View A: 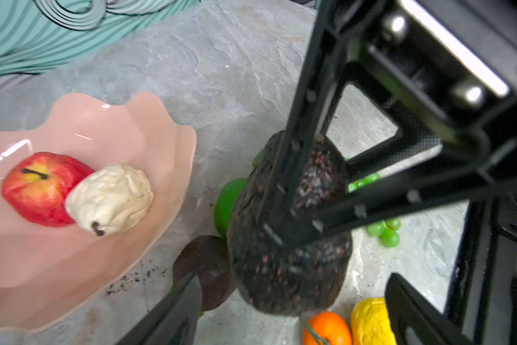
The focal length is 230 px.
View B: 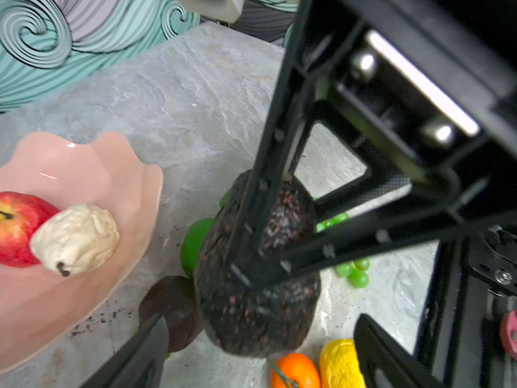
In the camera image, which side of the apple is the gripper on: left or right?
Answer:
right
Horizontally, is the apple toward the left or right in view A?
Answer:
left
